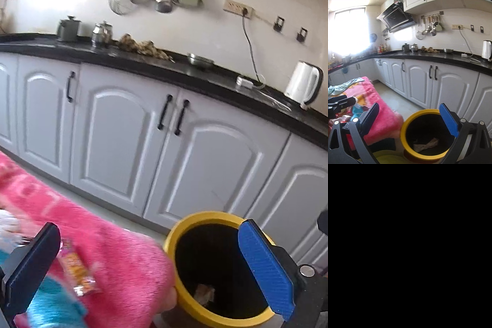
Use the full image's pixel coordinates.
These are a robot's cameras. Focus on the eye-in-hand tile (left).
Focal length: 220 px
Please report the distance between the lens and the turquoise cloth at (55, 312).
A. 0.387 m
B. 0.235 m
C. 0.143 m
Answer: C
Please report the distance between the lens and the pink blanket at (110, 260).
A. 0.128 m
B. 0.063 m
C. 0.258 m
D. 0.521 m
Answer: C
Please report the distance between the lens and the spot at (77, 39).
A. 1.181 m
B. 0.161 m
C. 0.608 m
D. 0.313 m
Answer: A
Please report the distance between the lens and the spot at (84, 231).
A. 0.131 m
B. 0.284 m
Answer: B
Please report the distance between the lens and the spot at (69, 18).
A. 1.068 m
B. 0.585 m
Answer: A
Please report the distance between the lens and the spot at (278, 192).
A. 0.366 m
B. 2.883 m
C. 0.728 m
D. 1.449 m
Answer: C
